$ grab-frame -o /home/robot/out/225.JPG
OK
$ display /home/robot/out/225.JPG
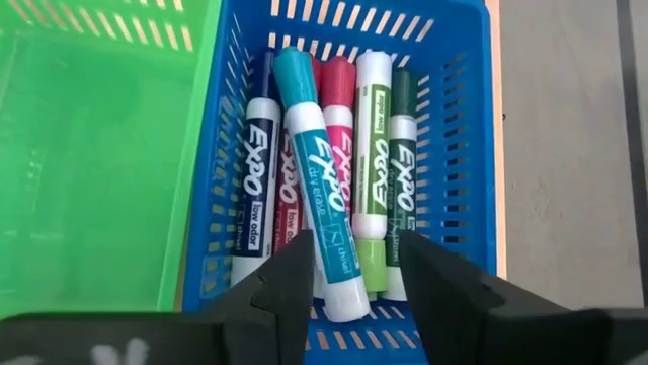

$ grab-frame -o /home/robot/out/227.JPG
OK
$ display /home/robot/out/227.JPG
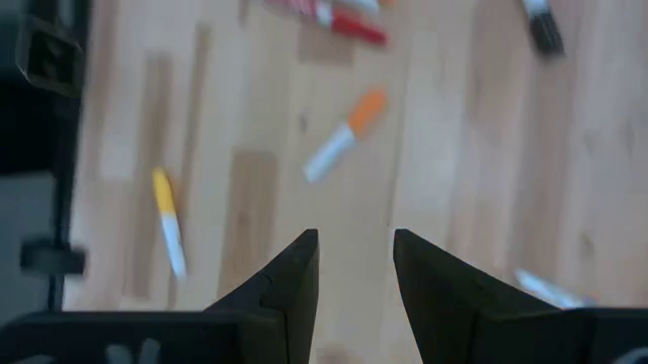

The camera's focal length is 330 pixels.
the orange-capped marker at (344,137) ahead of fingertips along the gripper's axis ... 16.0 cm
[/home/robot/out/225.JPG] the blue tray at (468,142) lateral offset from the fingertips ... right: 5.1 cm
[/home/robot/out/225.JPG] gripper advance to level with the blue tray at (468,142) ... 4.2 cm
